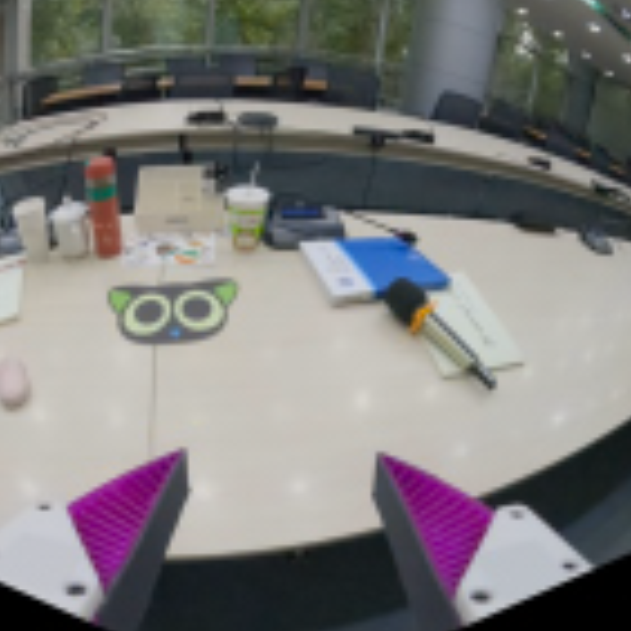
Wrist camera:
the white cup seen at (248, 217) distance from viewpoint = 31 in
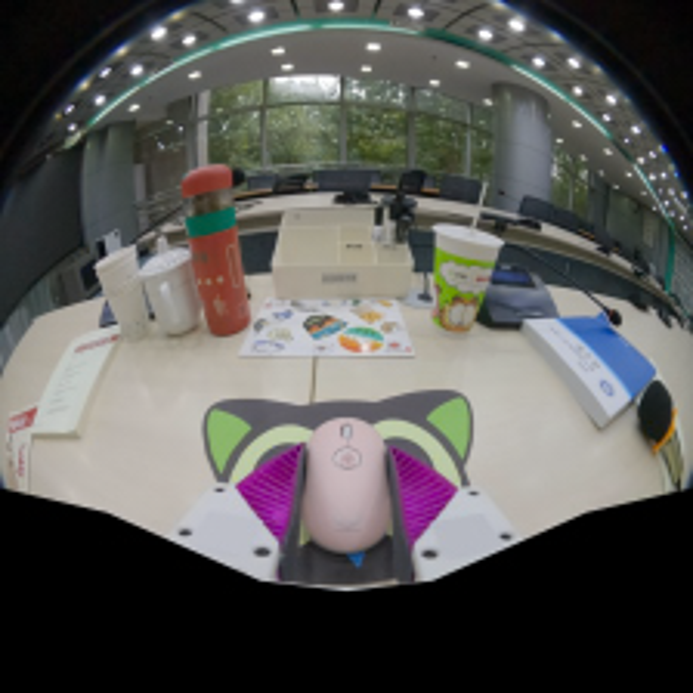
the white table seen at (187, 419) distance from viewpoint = 9 in
